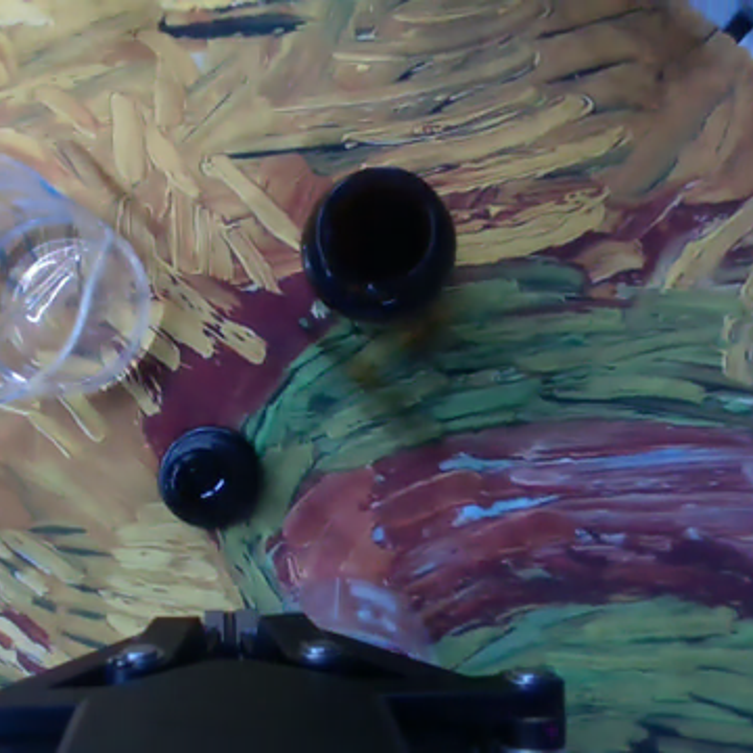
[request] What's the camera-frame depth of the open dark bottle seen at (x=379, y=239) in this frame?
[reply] Estimated at 12.1in.
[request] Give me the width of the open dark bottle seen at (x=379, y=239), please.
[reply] Just about 1.9in.
